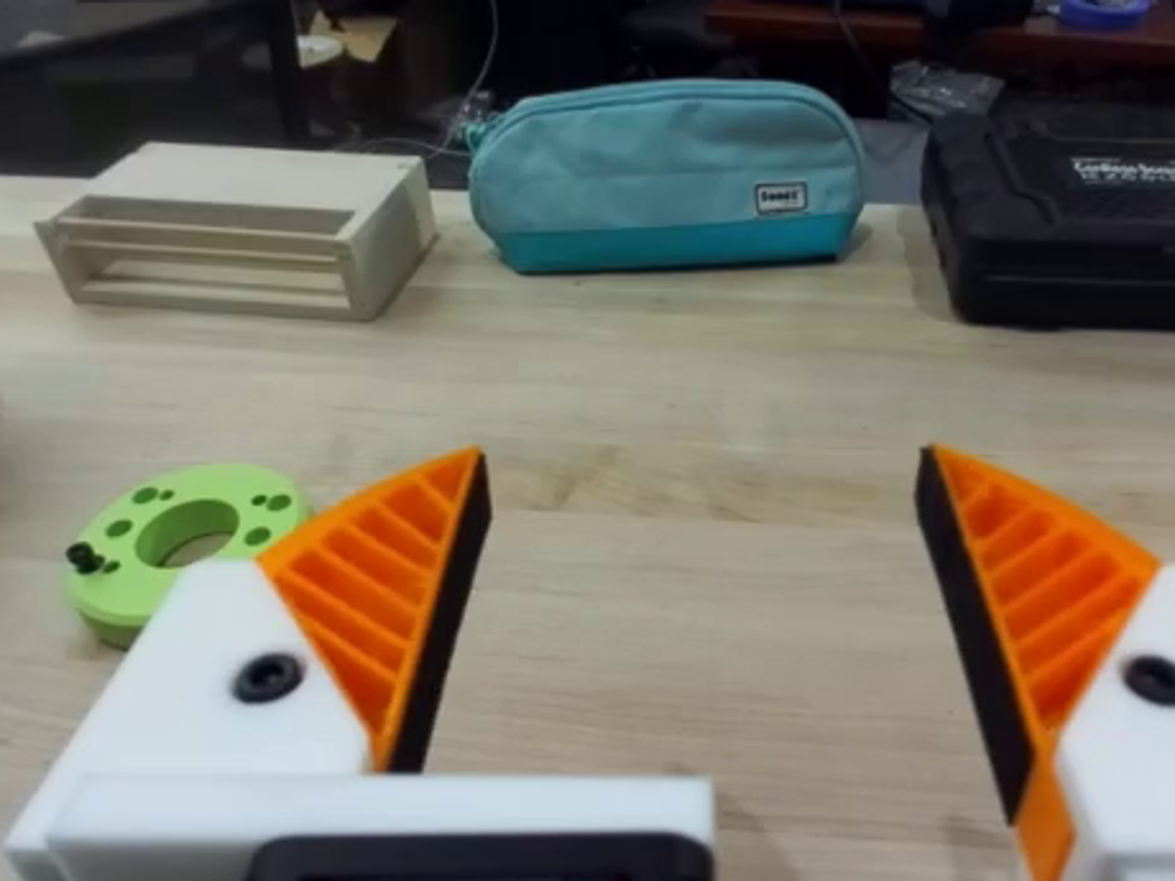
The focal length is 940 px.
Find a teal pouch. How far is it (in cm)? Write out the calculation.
Position in the image: (667, 174)
Endpoints: (470, 184), (860, 164)
Size in the image = sqrt((860 - 470)^2 + (184 - 164)^2) = 391 px
Actual size ≈ 23.4 cm
Distance from the camera = focal length * actual size / size in the image = 940 * 23.4 / 391 = 56.3 cm
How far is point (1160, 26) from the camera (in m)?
1.289
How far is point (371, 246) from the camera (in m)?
0.523
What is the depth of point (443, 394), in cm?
47.5
